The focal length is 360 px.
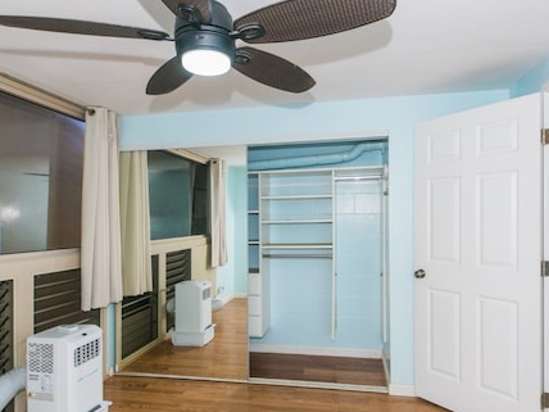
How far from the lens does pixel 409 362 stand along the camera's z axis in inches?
106

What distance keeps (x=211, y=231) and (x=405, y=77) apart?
2372mm

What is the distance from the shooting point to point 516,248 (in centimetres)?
214

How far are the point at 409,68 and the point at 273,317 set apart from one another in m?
2.68

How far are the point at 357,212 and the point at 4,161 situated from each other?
114 inches

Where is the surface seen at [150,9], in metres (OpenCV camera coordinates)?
(-0.55, -0.87, 1.64)

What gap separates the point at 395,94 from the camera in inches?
107

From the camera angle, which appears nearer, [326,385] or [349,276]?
[326,385]

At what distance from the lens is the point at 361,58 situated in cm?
213

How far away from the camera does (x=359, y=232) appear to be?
3.60 meters

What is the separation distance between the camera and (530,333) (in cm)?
207

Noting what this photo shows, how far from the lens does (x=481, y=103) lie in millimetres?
2685

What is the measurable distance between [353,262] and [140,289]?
81.7 inches

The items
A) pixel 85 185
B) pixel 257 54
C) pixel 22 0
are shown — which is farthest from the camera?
pixel 85 185

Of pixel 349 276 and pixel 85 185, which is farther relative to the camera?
pixel 349 276

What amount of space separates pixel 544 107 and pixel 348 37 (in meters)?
1.23

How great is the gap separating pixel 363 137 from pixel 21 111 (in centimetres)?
249

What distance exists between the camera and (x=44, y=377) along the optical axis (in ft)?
6.91

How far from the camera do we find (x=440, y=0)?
1.59 meters

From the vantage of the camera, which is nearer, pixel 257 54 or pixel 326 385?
pixel 257 54

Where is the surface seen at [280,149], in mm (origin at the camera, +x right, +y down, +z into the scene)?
(62, -573, 3690)

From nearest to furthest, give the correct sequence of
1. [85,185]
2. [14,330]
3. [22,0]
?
[22,0], [14,330], [85,185]

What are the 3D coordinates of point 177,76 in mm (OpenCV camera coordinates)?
(-403, -538, 1520)
